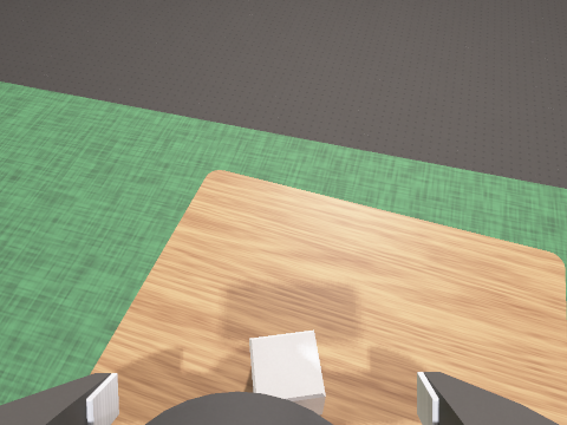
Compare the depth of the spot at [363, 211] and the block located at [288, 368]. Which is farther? spot at [363, 211]
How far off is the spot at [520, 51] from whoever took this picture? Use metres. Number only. 1.57
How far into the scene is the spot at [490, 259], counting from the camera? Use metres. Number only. 0.32
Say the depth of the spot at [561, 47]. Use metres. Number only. 1.58
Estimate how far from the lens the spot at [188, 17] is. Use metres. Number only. 1.71
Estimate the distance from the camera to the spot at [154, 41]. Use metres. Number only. 1.62
